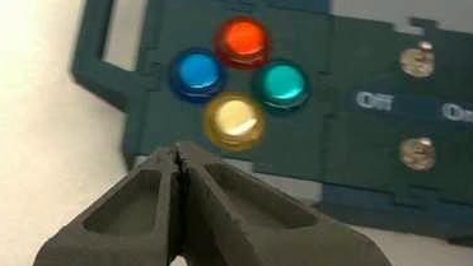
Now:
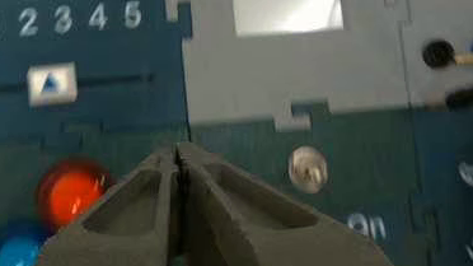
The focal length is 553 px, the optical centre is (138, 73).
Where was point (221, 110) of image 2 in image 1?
[356, 11]
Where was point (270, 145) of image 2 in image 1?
[389, 40]
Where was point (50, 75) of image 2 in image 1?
out of view
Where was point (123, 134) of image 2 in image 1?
[283, 11]
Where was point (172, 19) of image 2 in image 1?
out of view
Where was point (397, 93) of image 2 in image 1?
out of view
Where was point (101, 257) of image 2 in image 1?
on the gripper
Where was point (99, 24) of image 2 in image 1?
out of view
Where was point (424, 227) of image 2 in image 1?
out of view
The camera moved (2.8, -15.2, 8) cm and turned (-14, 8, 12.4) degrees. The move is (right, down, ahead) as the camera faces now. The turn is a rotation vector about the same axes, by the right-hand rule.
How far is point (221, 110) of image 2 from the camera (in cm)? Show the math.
Match in image 1: (356, 11)
Lens distortion: small
Corrected for the turn = (356, 11) rotated by (14, -8, -12.4) degrees = (249, -165)
Shift in y = -165 - 110 = -275 px
Pixels from centre = -165 - 73 = -238 px
Depth = (focal length * move down - pixels from centre * move ahead) / shift = (553 * (-15.2) - (-238) * 8) / (-275) = (-8405.6 - (-1904)) / (-275) = -6501.6 / (-275) = 23.6 cm
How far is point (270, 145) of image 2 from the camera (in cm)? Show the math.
Match in image 1: (389, 40)
Lens distortion: small
Corrected for the turn = (389, 40) rotated by (14, -8, -12.4) degrees = (285, -141)
Shift in y = -141 - 145 = -286 px
Pixels from centre = -141 - 73 = -214 px
Depth = (focal length * move down - pixels from centre * move ahead) / shift = (553 * (-15.2) - (-214) * 8) / (-286) = (-8405.6 - (-1712)) / (-286) = -6693.6 / (-286) = 23.4 cm
